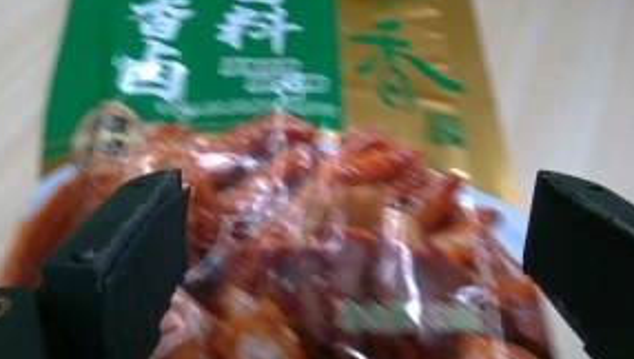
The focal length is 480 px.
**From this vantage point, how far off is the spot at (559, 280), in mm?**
Close to 87 millimetres.

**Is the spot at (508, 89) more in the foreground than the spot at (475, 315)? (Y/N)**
N.

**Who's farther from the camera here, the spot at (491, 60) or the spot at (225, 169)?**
Looks like the spot at (491, 60).

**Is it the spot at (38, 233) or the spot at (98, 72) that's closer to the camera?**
The spot at (38, 233) is closest.

